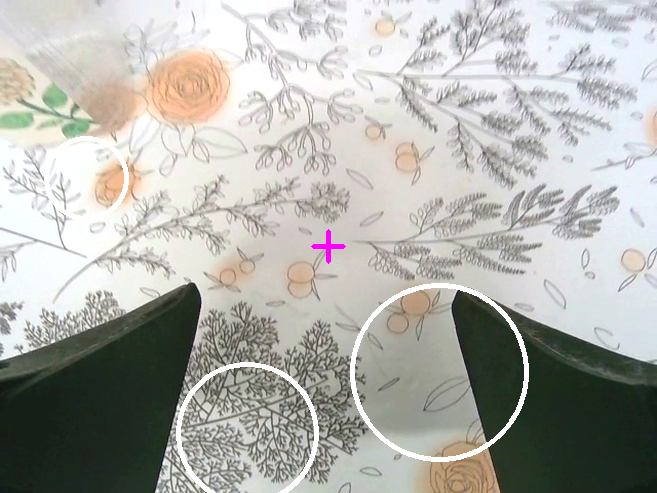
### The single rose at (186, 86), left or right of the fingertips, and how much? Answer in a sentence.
For the fingers to line up with the single rose at (186, 86), the hand should shift 0.066 m to the left.

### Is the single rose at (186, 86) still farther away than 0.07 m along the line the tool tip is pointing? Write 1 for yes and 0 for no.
1

